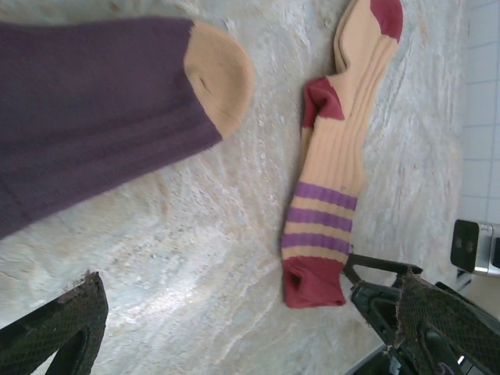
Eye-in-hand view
lateral delta fingertips to the beige ribbed fabric sock at pixel [341, 99]
In centimeters, please. Positive means right.
+8.0
How much does the wrist need to advance for the fingertips to be even with the beige ribbed fabric sock at pixel [341, 99] (centimeters)?
20.9
